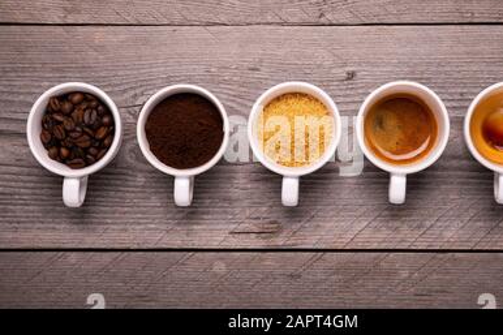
1. How wide does the hand have to open to take the white ceramic cup at <63, 170>? Give it in centimetres. Tell me briefly.
Around 6.3 cm, I'd say.
2. To pick up the cup filled with coffee beans at <74, 134>, how wide is it across? Give it in centimetres. Tell me briefly.
Probably around 6.5 cm.
3. Before I do anything, I need to know how wide the ground coffee at <184, 131> is. Give it in centimetres. Tell me briefly.
Somewhere near 5.2 cm.
